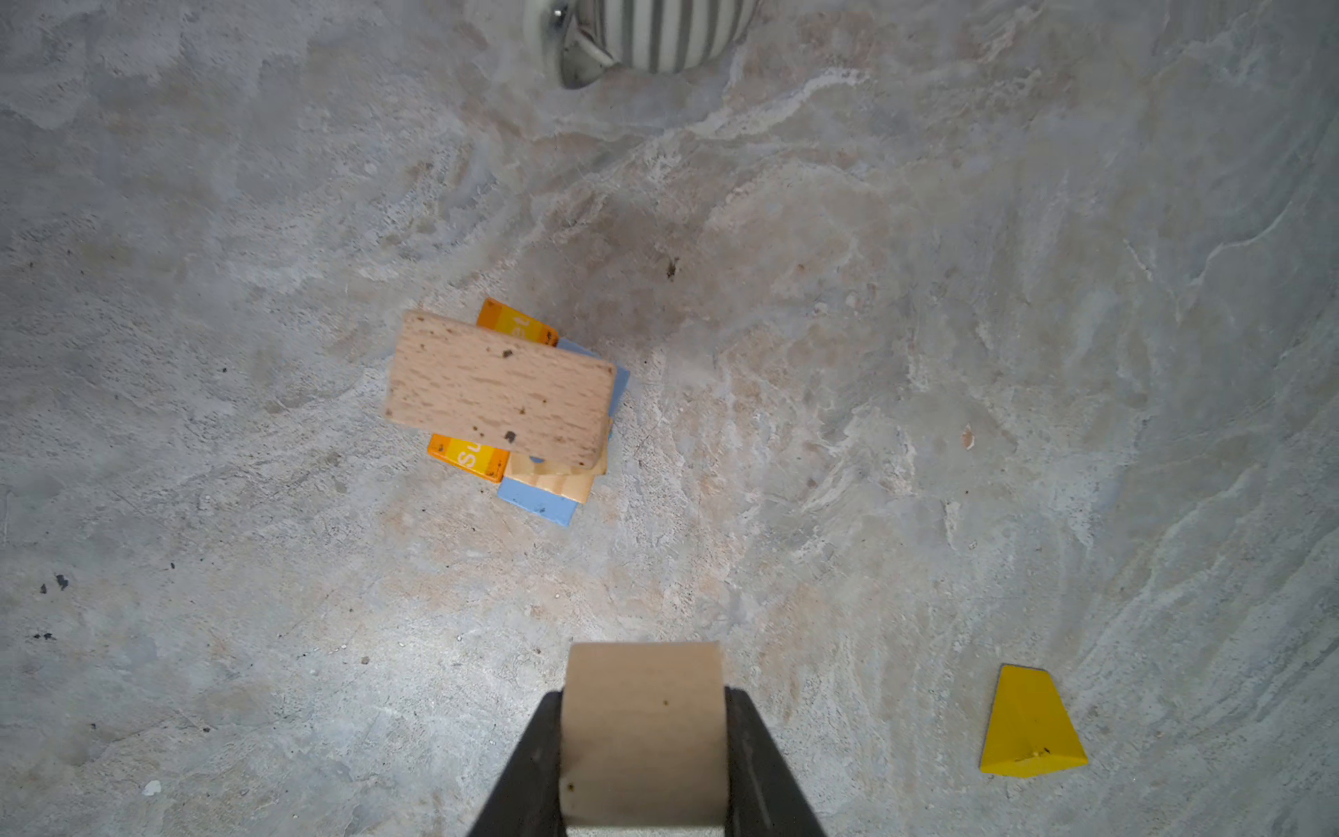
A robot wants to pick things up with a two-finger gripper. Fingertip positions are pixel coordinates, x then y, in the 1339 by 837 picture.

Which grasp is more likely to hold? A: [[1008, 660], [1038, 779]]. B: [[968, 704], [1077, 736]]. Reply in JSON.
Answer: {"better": "B", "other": "slips"}

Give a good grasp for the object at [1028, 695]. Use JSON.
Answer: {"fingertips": [[955, 725], [1083, 739]]}

